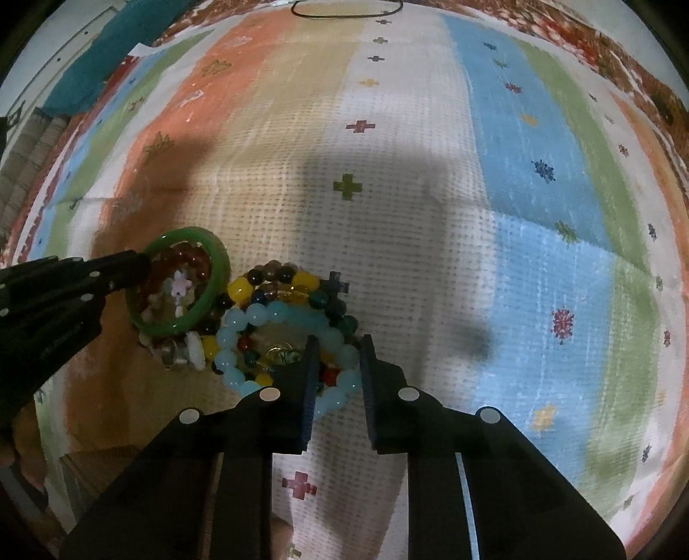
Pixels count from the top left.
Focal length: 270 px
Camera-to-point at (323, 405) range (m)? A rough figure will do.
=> 0.11 m.
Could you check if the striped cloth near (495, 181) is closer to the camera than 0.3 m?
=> Yes.
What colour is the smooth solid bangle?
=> Green
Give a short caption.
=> Gripper reaching for beaded bracelets on striped fabric
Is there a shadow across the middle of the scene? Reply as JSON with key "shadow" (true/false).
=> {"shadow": true}
